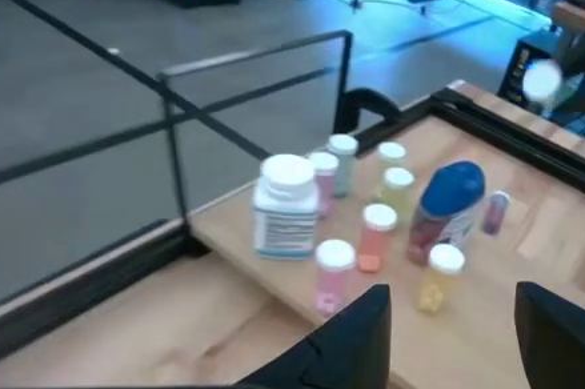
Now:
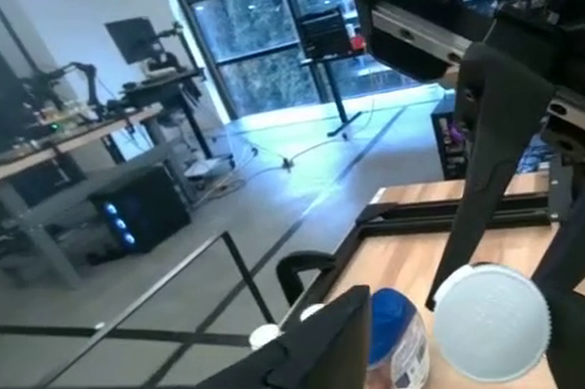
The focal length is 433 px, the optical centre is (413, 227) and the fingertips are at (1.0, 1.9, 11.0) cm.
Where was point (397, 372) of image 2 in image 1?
[446, 233]
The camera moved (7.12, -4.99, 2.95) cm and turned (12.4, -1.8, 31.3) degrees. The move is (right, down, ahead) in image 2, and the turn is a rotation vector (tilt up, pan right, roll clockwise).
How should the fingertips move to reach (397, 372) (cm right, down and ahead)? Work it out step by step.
Same point in image 1: (446, 233)
Lens distortion: small
Corrected for the turn = (446, 233) rotated by (-12.4, 1.8, -31.3) degrees = (484, 301)
Parallax in x = 484 − 397 = 87 px
Pixels from centre = 484 − 413 = 71 px
Depth = (focal length × move right − pixels from centre × move ahead) / parallax = (433 × 7.12 − 71 × 2.95) / 87 = (3082.96 − 209.45) / 87 = 2873.51 / 87 = 33.0 cm
Right of the camera = (x − centre x) × depth / focal length = (397 − 413) × 33.0 / 433 = -1.2 cm
Down from the camera = (y − centre y) × depth / focal length = (372 − 227) × 33.0 / 433 = 11.1 cm
From the fingertips = (right, down, depth) − fingertips = (-1.2, 11.1, 33.0) − (1.0, 1.9, 11.0) = (-2.2, 9.2, 22.0) cm
Would closing now pinch that exact spot? no
